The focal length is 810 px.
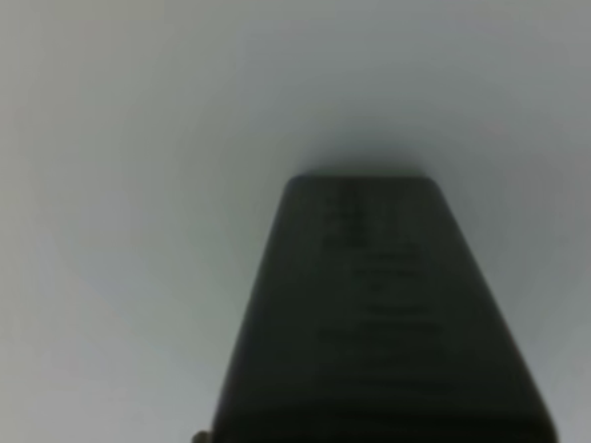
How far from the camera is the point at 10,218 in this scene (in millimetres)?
180

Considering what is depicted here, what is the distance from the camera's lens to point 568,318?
0.179 m

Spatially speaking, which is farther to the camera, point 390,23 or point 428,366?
point 390,23

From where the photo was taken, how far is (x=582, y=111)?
166 millimetres

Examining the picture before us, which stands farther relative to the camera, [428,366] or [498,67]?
[498,67]

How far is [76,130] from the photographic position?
174 millimetres

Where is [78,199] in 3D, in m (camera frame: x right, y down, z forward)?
(-0.047, -0.005, 0.178)

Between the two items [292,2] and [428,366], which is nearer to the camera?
[428,366]

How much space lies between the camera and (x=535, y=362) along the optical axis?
0.598ft

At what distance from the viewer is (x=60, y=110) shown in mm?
173

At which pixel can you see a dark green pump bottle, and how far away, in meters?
(376, 360), 0.084 meters

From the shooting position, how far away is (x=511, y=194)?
172 mm

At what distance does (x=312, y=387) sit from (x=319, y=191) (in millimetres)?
80

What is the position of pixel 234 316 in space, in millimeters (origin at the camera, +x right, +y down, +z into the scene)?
(-14, 22, 184)

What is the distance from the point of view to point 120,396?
0.627 feet

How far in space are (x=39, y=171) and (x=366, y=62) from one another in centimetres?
7.3

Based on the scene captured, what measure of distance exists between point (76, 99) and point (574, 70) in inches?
4.01
